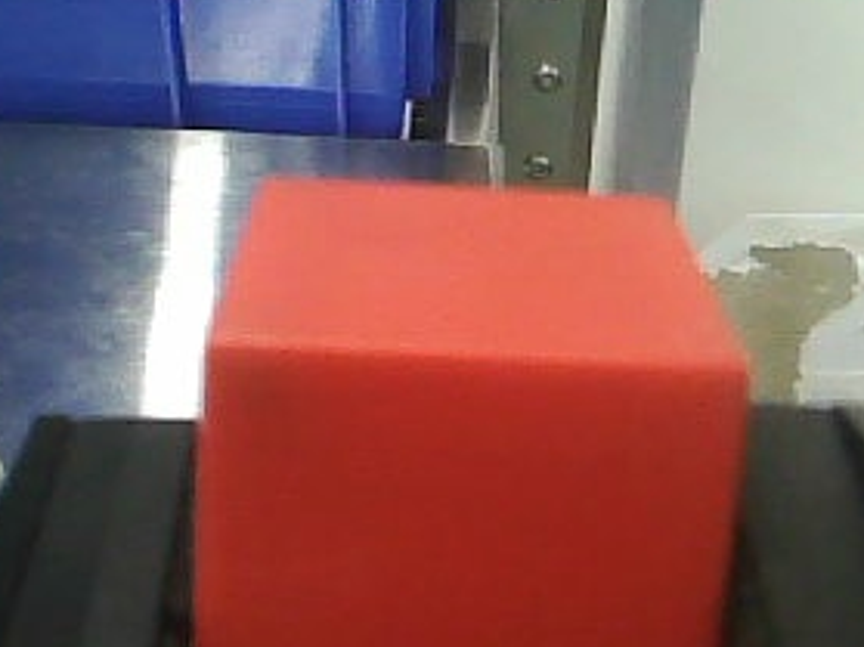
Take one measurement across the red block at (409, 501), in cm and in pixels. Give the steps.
True size ≈ 3.2 cm
Opposite edges: (200, 490), (732, 518)
Apparent size = √((732 - 200)² + (518 - 490)²) = 533 px
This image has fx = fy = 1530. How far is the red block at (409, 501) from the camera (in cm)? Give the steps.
Depth = focal length · true size / apparent size = 1530 · 3.2 / 533 = 9.2 cm
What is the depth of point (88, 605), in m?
0.090
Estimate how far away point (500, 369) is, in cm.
9.2
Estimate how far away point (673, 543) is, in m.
0.094
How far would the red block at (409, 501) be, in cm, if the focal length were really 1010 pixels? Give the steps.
Depth = focal length · true size / apparent size = 1010 · 3.2 / 533 = 6.1 cm
